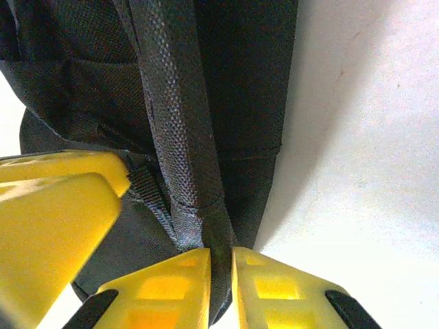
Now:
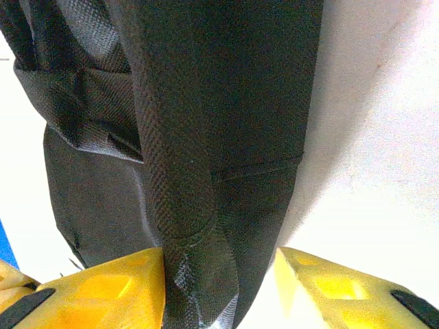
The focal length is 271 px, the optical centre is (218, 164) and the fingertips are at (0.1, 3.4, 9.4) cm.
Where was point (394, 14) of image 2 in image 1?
[360, 19]
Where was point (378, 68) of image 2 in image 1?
[344, 74]
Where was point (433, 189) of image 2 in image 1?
[387, 195]
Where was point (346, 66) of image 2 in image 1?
[315, 70]
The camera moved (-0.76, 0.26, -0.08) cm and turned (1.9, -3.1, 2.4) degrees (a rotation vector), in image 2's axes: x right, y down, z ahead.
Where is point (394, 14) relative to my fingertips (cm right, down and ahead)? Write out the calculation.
In image 1: (360, 19)
Lens distortion: small
With the camera's turn undone = (360, 19) rotated by (-1.9, 3.1, -2.4) degrees = (370, 20)
Shift in x = 370 - 394 = -24 px
Pixels from centre = 370 - 218 = 152 px
Depth = (focal length · move right - pixels from centre · move ahead) / shift = (271 · (-0.76) - 152 · (-0.08)) / (-24) = (-205.96 - (-12.16)) / (-24) = -193.8 / (-24) = 8.1 cm
Right of the camera = (x - centre x) · depth / focal length = (394 - 218) · 8.1 / 271 = 5.3 cm
Down from the camera = (y - centre y) · depth / focal length = (14 - 164) · 8.1 / 271 = -4.5 cm
Offset = (right, down, depth) - fingertips = (5.3, -4.5, 8.1) - (0.1, 3.4, 9.4) = (5.2, -7.9, -1.3) cm
Between the fingers? no
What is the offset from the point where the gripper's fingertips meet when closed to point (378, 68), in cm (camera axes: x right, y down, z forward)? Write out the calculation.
In image 1: (344, 74)
Lens distortion: small
With the camera's turn undone = (344, 74) rotated by (-1.9, 3.1, -2.4) degrees = (357, 76)
Shift in x = 357 - 378 = -21 px
Pixels from centre = 357 - 218 = 139 px
Depth = (focal length · move right - pixels from centre · move ahead) / shift = (271 · (-0.76) - 139 · (-0.08)) / (-21) = (-205.96 - (-11.12)) / (-21) = -194.84 / (-21) = 9.3 cm
Right of the camera ≈ 5.6 cm
Down from the camera ≈ -3.4 cm
Offset = (right, down, depth) - fingertips = (5.6, -3.4, 9.3) - (0.1, 3.4, 9.4) = (5.5, -6.8, -0.1) cm
Between the fingers? no
